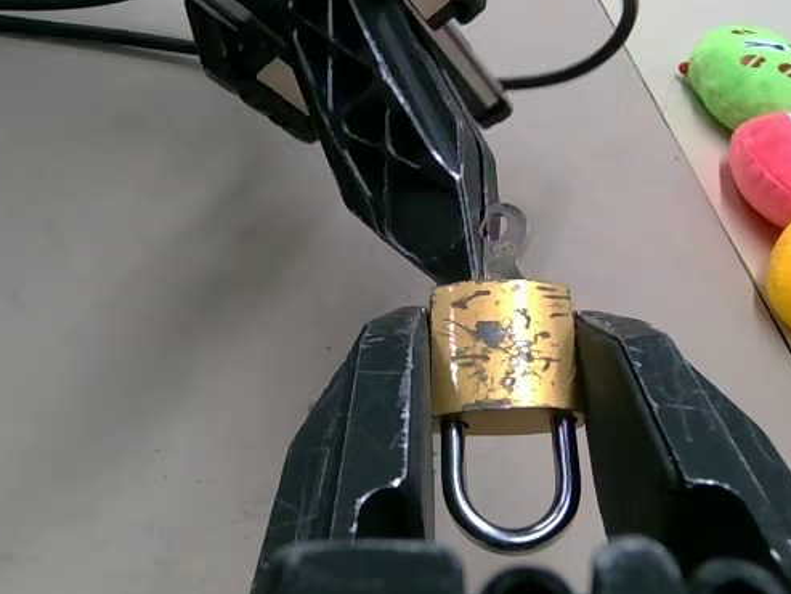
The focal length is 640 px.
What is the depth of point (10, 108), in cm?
21.1
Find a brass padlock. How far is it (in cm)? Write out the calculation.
Location: (502, 336)
Edge pixels: (500, 281), (509, 553)
Size in pixels = √((509 − 500)² + (553 − 281)²) = 272 px
True size ≈ 3.9 cm
Depth = focal length × true size / size in pixels = 640 × 3.9 / 272 = 9.2 cm
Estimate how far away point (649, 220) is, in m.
0.31
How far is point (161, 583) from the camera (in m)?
0.15
